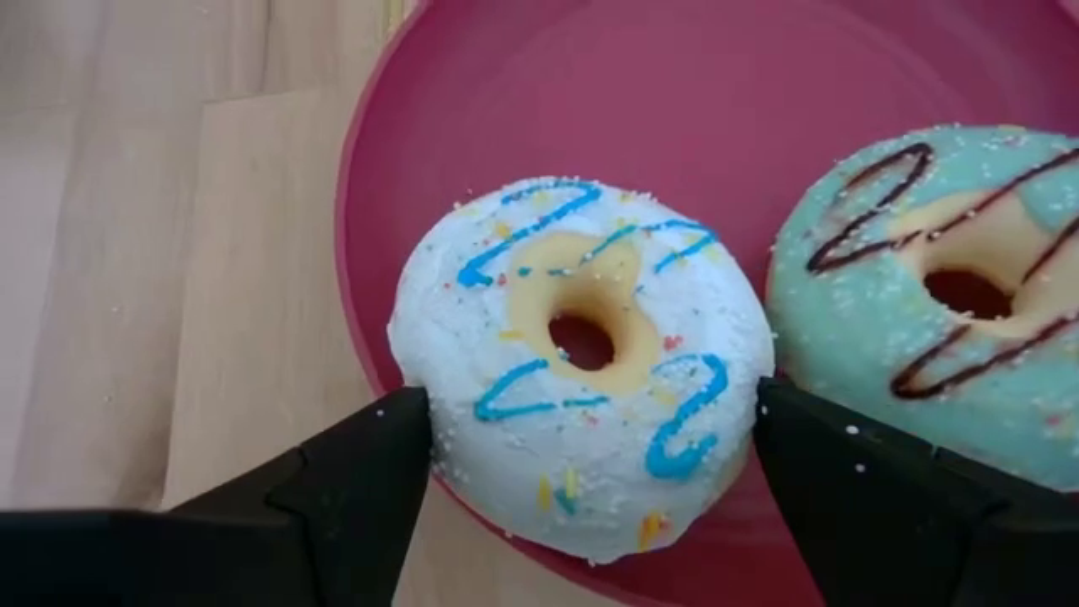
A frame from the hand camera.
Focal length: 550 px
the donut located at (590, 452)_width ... 6.9 cm
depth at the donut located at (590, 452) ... 8.8 cm
